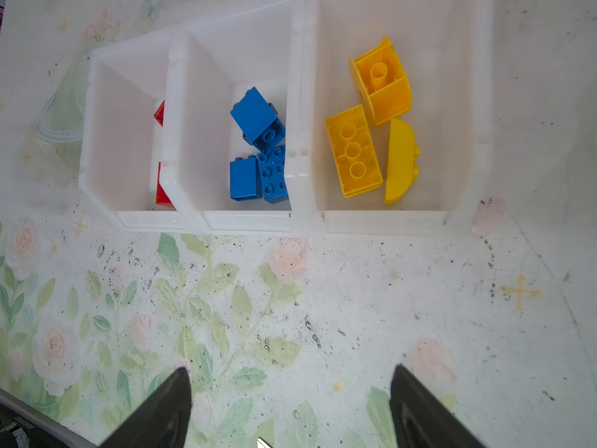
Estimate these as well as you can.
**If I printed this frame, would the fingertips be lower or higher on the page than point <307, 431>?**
In the frame, the fingertips appear higher than point <307, 431>.

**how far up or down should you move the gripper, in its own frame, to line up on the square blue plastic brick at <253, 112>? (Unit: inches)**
I'd say 3.1 inches up.

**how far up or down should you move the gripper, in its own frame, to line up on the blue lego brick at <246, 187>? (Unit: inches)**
I'd say 0.4 inches up.

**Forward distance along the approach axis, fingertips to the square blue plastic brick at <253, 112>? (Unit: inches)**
Approx. 7.2 inches.

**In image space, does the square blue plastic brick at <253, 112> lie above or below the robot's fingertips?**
The square blue plastic brick at <253, 112> appears above the robot's fingertips in the image.

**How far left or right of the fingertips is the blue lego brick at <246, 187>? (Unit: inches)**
Roughly 2.0 inches to the left for the blue lego brick at <246, 187>.

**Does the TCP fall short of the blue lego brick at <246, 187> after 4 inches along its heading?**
Yes

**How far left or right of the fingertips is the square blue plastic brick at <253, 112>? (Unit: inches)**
My estimate is 1.4 inches to the left.

